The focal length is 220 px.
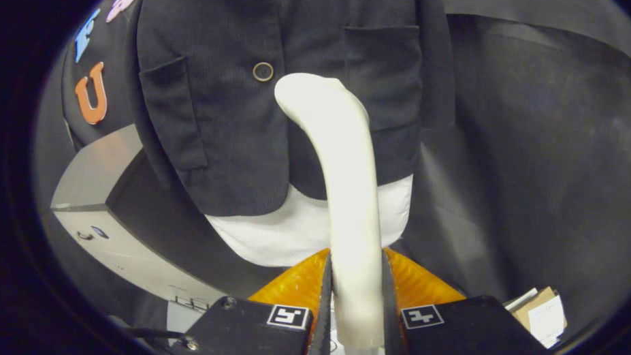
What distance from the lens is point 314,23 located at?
0.177 meters

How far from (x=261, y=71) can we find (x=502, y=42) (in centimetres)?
46.7

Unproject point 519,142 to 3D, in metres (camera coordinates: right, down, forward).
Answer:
(0.437, -0.082, 0.315)

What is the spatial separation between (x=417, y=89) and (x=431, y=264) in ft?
3.700

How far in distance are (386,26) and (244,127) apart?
0.208m

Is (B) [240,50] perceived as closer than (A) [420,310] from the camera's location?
No

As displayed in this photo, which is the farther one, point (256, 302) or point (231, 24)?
point (231, 24)

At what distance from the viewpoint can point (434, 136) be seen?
25.11 inches

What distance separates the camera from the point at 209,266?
1.382 feet

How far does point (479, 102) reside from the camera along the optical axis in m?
0.388

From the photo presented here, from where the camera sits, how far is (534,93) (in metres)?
0.224

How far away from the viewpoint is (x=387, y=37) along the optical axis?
182 millimetres

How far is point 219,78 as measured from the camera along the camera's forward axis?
0.651ft

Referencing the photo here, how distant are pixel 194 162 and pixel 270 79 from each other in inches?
5.96

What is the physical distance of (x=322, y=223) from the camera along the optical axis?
326mm

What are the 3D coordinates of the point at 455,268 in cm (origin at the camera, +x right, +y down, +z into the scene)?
(60.5, 50.0, 77.3)

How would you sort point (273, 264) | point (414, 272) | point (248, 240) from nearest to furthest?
point (414, 272)
point (248, 240)
point (273, 264)

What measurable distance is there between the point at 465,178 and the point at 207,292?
0.813m

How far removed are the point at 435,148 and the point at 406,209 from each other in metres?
0.445

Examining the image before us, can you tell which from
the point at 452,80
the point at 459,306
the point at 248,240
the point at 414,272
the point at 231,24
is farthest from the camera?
the point at 248,240

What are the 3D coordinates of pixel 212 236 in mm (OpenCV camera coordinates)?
(-262, 166, 484)

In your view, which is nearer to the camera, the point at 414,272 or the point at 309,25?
the point at 414,272

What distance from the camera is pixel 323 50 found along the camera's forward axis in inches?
7.76
